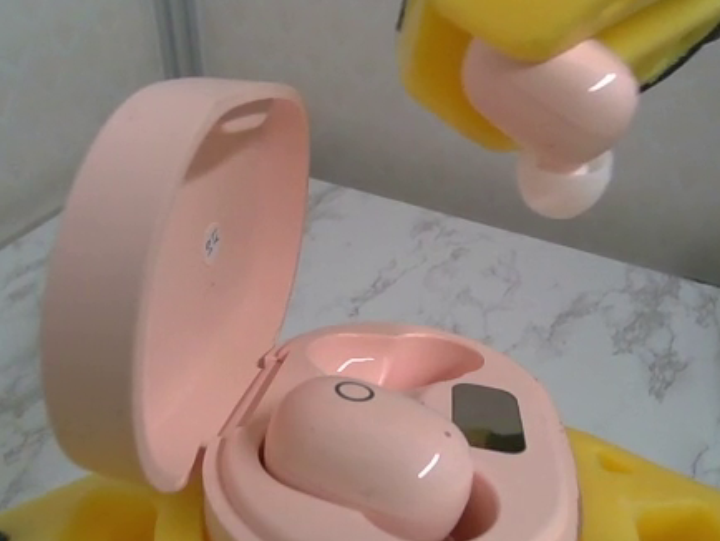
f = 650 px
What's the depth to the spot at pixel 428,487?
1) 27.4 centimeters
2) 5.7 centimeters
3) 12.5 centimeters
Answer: 2) 5.7 centimeters
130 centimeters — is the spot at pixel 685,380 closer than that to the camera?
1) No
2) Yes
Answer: 2) Yes
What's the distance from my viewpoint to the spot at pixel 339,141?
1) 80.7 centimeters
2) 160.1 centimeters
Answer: 1) 80.7 centimeters
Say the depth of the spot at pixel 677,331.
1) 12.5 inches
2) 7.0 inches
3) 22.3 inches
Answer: 3) 22.3 inches
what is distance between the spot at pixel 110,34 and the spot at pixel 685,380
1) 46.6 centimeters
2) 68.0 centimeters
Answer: 2) 68.0 centimeters
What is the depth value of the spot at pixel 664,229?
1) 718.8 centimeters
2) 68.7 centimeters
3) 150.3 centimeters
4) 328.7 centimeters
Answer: 2) 68.7 centimeters
